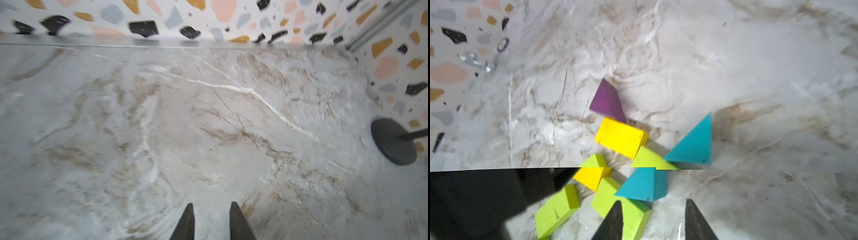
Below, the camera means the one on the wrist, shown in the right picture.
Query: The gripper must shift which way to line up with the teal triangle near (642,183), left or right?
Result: Left
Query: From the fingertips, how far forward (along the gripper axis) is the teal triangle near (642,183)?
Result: About 1.7 inches
